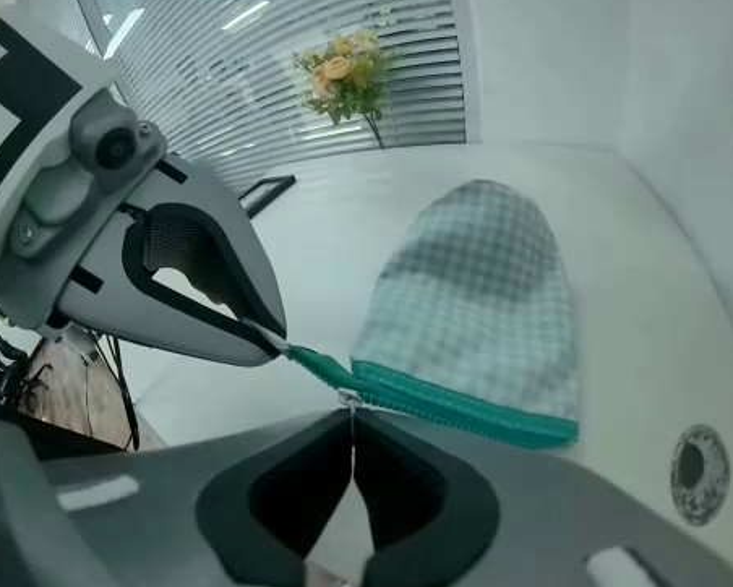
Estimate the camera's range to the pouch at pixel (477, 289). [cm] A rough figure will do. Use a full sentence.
The pouch at pixel (477, 289) has a depth from the camera of 18 cm.
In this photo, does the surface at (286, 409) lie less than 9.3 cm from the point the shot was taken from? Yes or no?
no
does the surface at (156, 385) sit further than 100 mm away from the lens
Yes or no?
yes
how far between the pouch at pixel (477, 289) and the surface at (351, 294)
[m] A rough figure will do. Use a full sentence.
The distance separating the pouch at pixel (477, 289) and the surface at (351, 294) is roughly 0.11 m.
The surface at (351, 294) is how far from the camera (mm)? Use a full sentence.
Seen from the camera, the surface at (351, 294) lies at a depth of 237 mm.
